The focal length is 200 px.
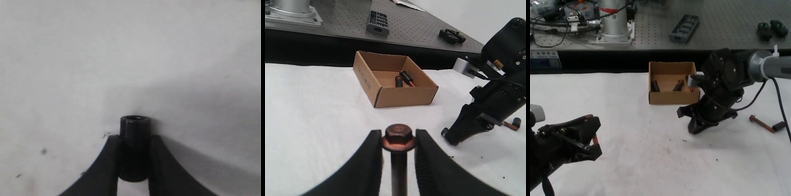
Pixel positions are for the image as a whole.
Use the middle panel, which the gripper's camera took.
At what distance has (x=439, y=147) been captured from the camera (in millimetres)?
92

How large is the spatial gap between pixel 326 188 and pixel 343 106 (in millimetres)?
323

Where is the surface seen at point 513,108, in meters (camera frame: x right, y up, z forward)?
(0.181, -0.029, 0.314)

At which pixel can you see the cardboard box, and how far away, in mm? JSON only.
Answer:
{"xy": [365, 78], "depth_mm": 435}

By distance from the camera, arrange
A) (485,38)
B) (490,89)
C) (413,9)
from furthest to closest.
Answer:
(413,9)
(485,38)
(490,89)

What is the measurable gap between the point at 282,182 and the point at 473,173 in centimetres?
27.8

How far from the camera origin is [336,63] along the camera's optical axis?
537 mm

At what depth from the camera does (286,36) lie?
0.453m

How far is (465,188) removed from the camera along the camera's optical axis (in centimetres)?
6.3

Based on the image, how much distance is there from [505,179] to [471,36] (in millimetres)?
811

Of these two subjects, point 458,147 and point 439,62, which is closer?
point 458,147

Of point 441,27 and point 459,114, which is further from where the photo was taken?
point 441,27

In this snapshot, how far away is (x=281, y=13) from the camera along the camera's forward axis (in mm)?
477

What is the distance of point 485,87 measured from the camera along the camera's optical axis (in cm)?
33.8

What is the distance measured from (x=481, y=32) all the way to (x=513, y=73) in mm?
734

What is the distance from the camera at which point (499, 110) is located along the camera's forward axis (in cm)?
31.8

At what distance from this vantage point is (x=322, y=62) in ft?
1.702

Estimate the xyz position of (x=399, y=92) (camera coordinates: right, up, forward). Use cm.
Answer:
(0.6, -0.5, 40.3)
